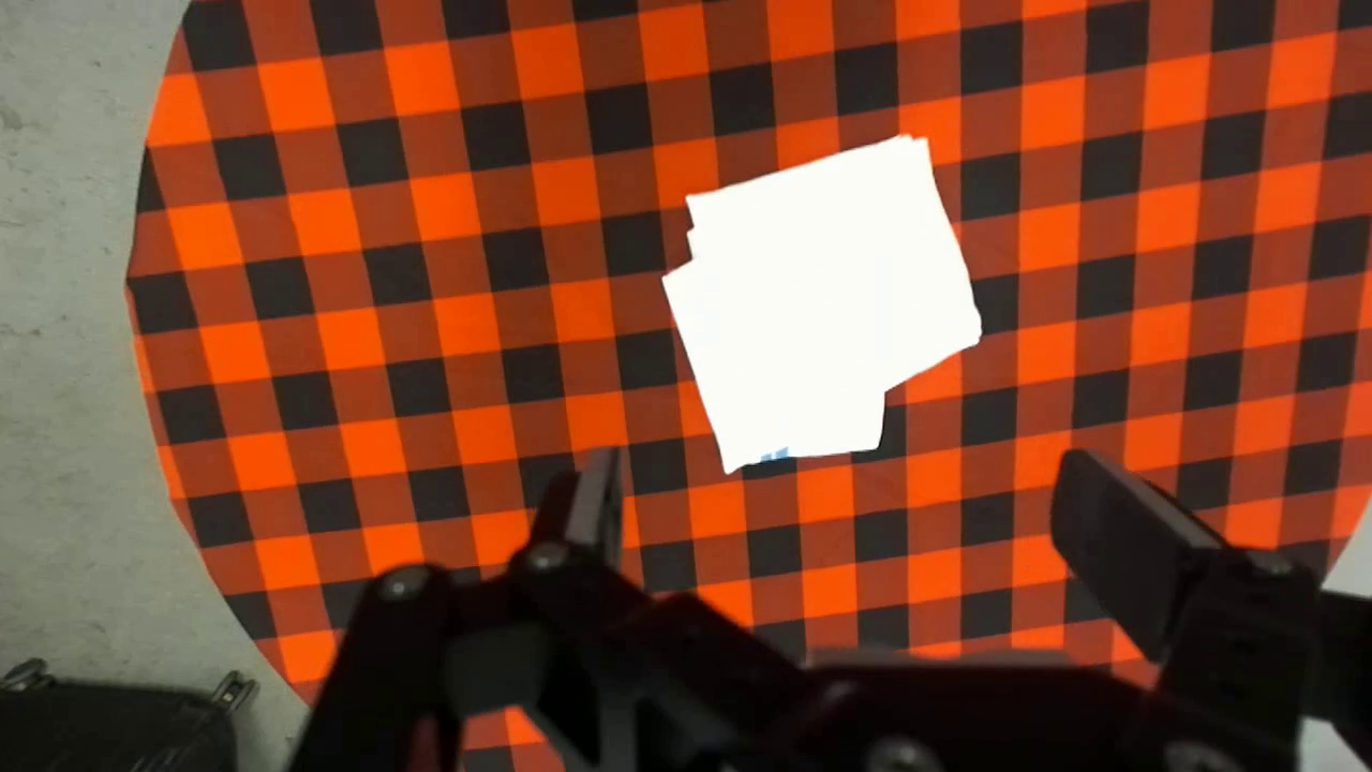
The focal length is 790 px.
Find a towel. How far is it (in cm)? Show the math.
Pixel: (824, 300)
Edges: (784, 170), (864, 450)
Size in pixels = √((864 − 784)² + (450 − 170)²) = 291 px
Real size ≈ 20.9 cm
Depth = focal length × real size ÷ size in pixels = 790 × 20.9 ÷ 291 = 56.7 cm
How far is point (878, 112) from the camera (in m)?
0.52
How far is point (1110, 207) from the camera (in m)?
0.54
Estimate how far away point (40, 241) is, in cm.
131.2
